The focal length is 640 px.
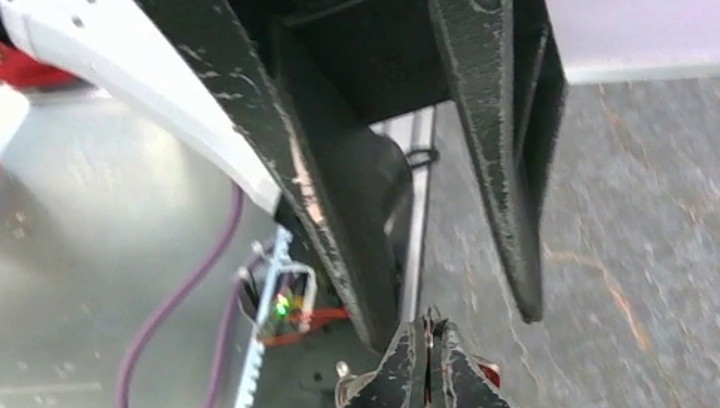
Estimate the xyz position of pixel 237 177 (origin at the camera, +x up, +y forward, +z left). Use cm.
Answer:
(1.6, 43.0, 7.7)

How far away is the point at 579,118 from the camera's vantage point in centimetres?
58.8

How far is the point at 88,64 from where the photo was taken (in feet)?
1.39

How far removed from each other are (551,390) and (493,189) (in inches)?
12.72

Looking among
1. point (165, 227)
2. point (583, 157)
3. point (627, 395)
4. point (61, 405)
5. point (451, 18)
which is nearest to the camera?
point (451, 18)

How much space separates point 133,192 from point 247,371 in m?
0.25

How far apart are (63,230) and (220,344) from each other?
0.23 meters

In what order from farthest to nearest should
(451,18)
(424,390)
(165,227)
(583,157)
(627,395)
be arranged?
(165,227), (583,157), (627,395), (451,18), (424,390)

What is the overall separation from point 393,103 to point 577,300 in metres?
0.32

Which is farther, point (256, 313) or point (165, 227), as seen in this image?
point (165, 227)

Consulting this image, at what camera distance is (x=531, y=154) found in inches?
6.99

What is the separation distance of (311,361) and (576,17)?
1.433ft

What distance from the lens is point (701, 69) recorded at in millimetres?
594

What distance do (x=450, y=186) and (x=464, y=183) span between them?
0.01 meters

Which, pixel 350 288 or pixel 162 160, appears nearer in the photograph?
pixel 350 288

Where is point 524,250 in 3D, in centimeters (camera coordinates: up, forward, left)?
(-1.1, 15.2, -4.0)

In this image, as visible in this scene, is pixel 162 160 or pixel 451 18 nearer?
pixel 451 18

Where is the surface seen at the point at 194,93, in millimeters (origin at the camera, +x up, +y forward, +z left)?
(65, 408, 98)

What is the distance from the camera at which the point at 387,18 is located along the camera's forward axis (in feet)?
0.58

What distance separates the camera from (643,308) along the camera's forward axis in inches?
17.67

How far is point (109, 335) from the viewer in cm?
54.2

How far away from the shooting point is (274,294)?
1.749ft

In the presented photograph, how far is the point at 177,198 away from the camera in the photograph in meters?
0.63
